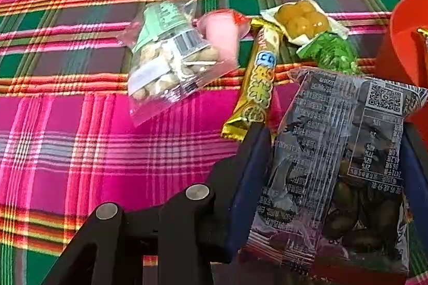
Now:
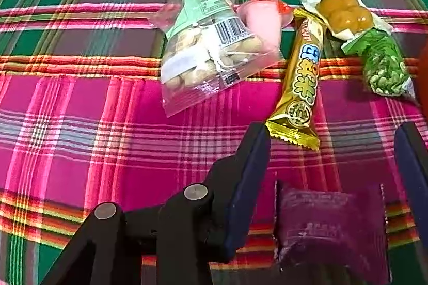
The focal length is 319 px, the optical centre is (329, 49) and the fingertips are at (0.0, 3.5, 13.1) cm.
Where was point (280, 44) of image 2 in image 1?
[238, 53]
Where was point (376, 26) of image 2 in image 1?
[332, 29]
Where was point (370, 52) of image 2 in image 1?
[322, 54]
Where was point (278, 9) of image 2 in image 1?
[234, 19]
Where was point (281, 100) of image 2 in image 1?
[238, 105]
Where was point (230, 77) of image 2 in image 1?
[189, 86]
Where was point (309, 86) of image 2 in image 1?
[263, 90]
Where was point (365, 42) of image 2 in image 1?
[318, 45]
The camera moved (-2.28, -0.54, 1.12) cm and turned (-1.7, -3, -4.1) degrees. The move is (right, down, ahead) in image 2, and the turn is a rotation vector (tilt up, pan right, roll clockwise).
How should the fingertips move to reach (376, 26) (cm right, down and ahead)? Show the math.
Same point in image 1: (332, 29)
Lens distortion: small
With the camera's turn undone = (332, 29) rotated by (1.7, 3, 4.1) degrees = (351, 20)
Shift in x = 351 - 376 = -25 px
Pixels from centre = 351 - 329 = 22 px
Depth = (focal length * move right - pixels from centre * move ahead) / shift = (319 * (-2.28) - 22 * 1.12) / (-25) = (-727.32 - 24.64) / (-25) = -751.96 / (-25) = 30.1 cm
Right of the camera = (x - centre x) * depth / focal length = (376 - 329) * 30.1 / 319 = 4.4 cm
Down from the camera = (y - centre y) * depth / focal length = (26 - 49) * 30.1 / 319 = -2.2 cm
From the fingertips = (right, down, depth) - fingertips = (4.4, -2.2, 30.1) - (0.0, 3.5, 13.1) = (4.4, -5.7, 17.0) cm
If I closed now, would that point be between the fingertips? no
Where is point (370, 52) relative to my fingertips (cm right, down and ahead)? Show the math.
Same point in image 1: (322, 54)
Lens distortion: small
With the camera's turn undone = (322, 54) rotated by (1.7, 3, 4.1) degrees = (339, 45)
Shift in x = 339 - 370 = -31 px
Pixels from centre = 339 - 329 = 10 px
Depth = (focal length * move right - pixels from centre * move ahead) / shift = (319 * (-2.28) - 10 * 1.12) / (-31) = (-727.32 - 11.2) / (-31) = -738.52 / (-31) = 23.8 cm
Right of the camera = (x - centre x) * depth / focal length = (370 - 329) * 23.8 / 319 = 3.1 cm
Down from the camera = (y - centre y) * depth / focal length = (52 - 49) * 23.8 / 319 = 0.2 cm
From the fingertips = (right, down, depth) - fingertips = (3.1, 0.2, 23.8) - (0.0, 3.5, 13.1) = (3.1, -3.3, 10.7) cm
If I closed now, would that point be between the fingertips? no
